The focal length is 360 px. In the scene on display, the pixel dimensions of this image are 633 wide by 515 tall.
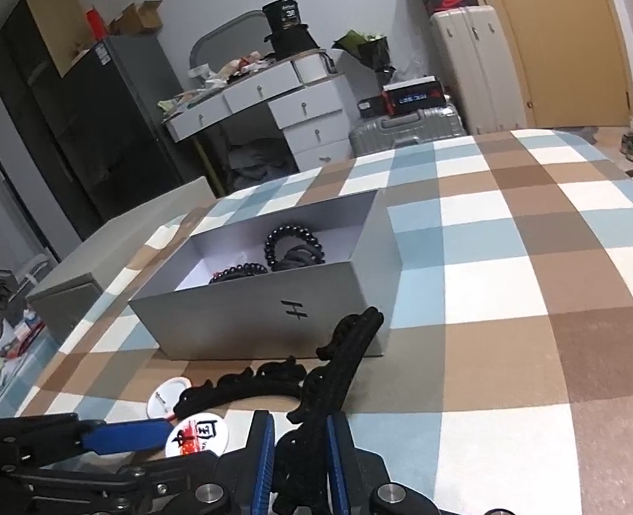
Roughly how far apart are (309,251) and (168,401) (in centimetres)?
14.7

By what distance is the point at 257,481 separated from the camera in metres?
0.075

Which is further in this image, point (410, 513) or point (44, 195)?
point (44, 195)

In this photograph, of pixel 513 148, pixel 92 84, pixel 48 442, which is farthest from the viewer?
pixel 92 84

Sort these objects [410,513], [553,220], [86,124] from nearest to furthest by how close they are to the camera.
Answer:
[410,513] < [553,220] < [86,124]

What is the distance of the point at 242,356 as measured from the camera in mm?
244

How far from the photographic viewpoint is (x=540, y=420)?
130 mm

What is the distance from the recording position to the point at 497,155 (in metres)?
0.421

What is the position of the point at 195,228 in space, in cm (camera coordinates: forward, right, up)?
(59.3, -20.3, 5.5)

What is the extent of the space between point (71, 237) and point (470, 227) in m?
3.231

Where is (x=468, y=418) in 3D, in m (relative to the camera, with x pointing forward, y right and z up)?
(0.147, 0.072, -0.072)

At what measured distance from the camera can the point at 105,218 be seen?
2425 millimetres

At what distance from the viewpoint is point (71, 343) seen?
15.94 inches

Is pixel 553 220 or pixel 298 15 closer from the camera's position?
pixel 553 220

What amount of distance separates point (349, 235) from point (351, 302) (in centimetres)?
9.8

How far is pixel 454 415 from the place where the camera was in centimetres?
15.2

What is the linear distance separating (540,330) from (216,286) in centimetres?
19.0

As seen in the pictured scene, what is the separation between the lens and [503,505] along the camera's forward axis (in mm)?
105

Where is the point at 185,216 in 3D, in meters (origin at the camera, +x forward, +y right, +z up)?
(0.663, -0.246, 0.084)

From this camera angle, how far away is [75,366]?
348 millimetres

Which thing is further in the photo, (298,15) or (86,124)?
(86,124)

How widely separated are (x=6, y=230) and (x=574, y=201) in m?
3.756

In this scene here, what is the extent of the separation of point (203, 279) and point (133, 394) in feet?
0.413
